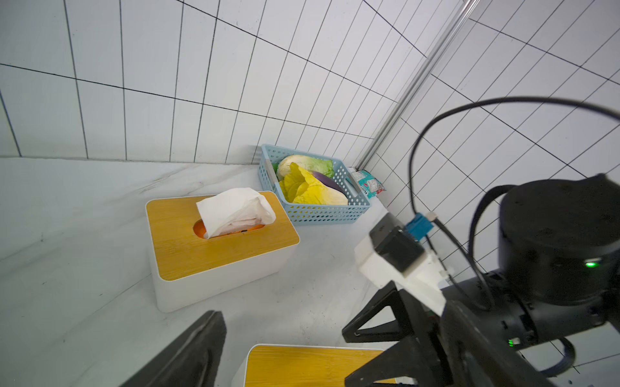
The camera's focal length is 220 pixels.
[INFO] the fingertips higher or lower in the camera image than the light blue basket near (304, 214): lower
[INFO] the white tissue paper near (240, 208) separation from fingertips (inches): 9.9
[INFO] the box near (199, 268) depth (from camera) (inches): 11.2
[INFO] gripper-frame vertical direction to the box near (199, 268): down
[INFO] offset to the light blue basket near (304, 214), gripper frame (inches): 1.5 left, 7.4 down and 15.1 forward
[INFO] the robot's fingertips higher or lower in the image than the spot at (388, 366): higher
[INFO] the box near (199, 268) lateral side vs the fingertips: left
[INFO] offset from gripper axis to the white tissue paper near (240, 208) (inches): 4.6 left and 2.8 down
